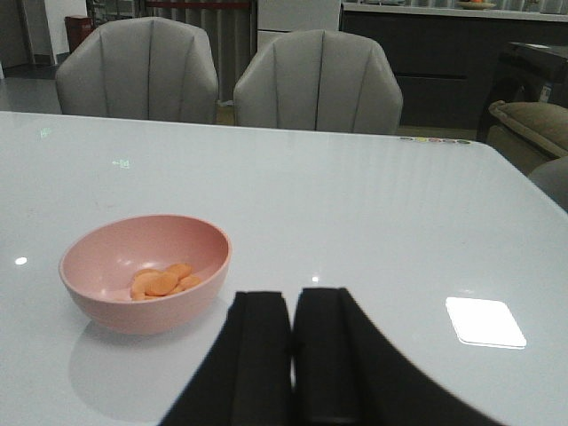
Q: Is point (515,106) set back farther from the camera than point (211,354)? Answer in JSON.
A: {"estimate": true}
Q: Is point (220,163) more distant from the camera than 30 centimeters? Answer in JSON.
A: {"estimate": true}
Q: what depth is point (355,226) at
Use cm. Round it. Answer in JSON.
A: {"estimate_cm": 54}
Q: Compute the depth of point (288,305) in camera coordinates. Use cm. Round it. Answer in JSON.
A: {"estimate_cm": 40}
